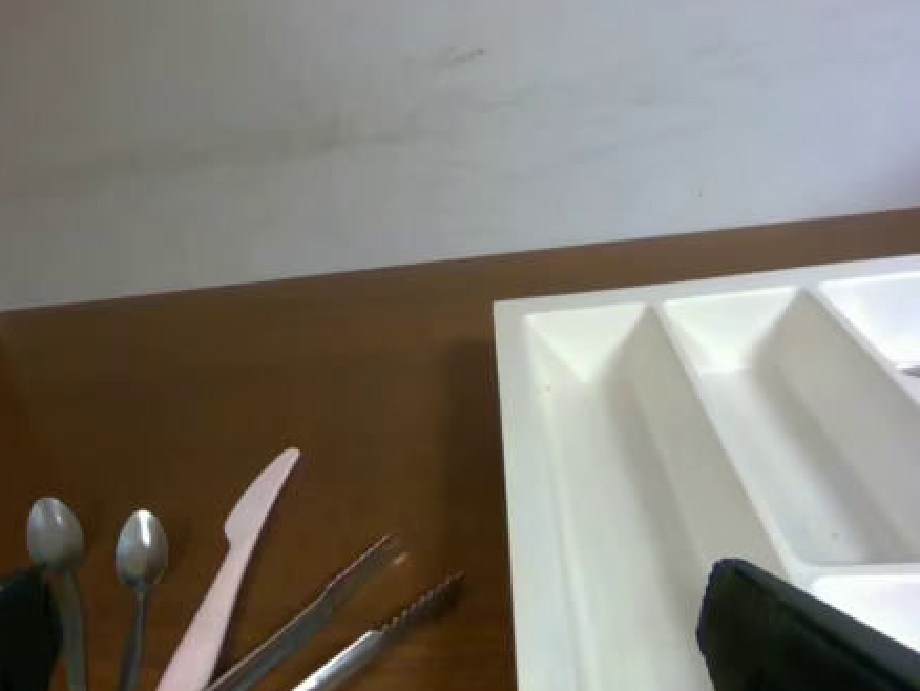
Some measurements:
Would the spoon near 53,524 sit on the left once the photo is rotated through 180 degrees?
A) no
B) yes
A

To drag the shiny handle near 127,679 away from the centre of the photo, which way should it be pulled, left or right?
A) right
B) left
B

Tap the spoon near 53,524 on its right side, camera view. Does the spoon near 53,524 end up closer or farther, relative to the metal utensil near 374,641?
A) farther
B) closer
A

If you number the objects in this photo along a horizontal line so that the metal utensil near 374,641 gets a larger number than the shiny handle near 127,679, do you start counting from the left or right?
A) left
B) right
A

